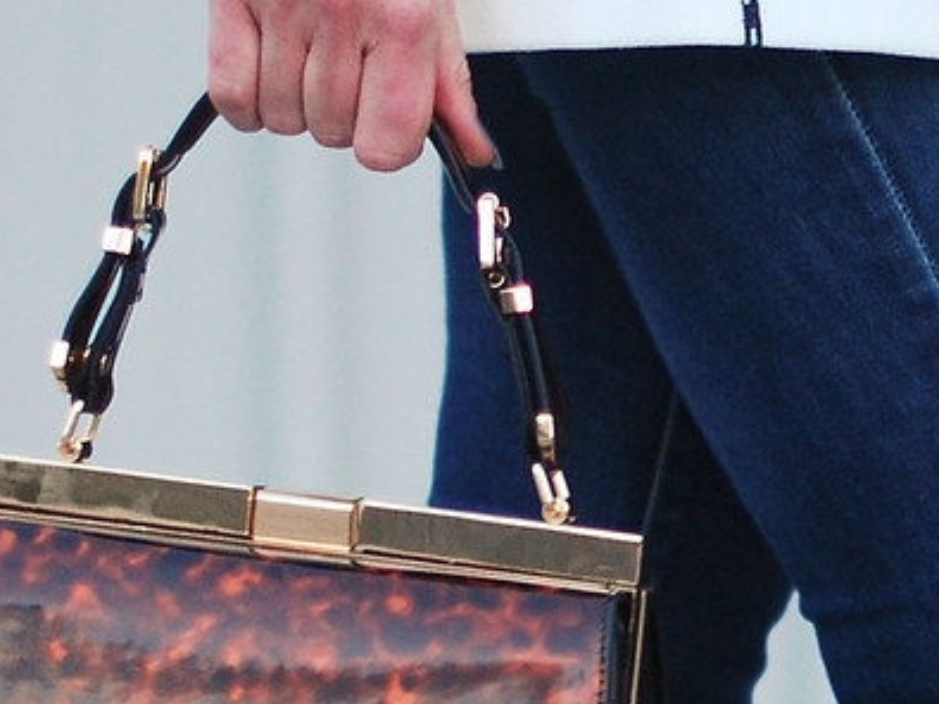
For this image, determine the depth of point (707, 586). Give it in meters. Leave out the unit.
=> 1.72
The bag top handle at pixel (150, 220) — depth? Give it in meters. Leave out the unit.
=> 1.55
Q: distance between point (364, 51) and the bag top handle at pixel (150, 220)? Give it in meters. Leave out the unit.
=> 0.10
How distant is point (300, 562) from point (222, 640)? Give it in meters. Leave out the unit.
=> 0.03
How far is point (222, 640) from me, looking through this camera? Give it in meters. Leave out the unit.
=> 1.52
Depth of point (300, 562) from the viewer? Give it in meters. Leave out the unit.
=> 1.53
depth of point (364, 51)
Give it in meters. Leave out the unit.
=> 1.50
